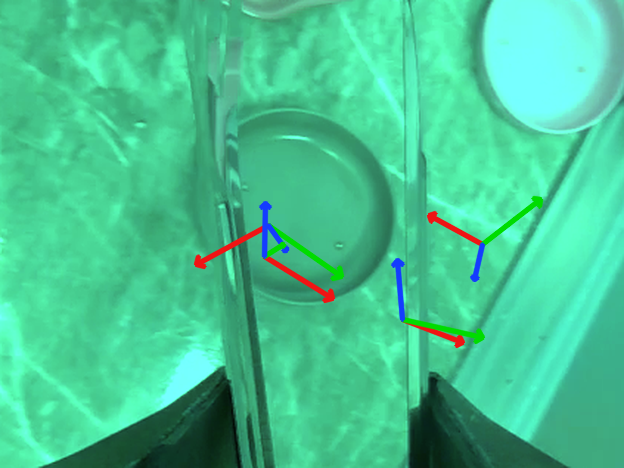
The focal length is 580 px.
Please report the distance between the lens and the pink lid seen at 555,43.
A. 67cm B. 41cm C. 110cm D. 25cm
B
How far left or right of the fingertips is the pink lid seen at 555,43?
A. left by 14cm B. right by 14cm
B
